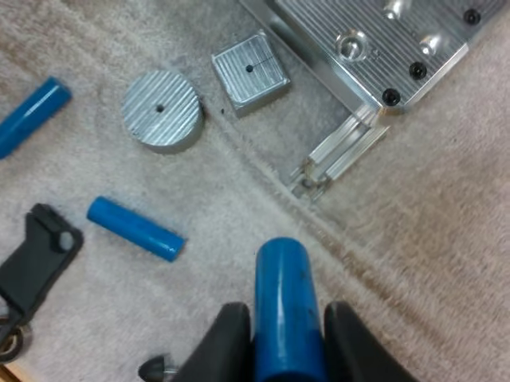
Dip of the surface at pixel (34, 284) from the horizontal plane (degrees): 6
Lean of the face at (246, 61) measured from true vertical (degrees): 87
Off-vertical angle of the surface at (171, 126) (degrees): 88
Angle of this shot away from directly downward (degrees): 5
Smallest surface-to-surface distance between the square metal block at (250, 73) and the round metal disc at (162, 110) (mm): 17
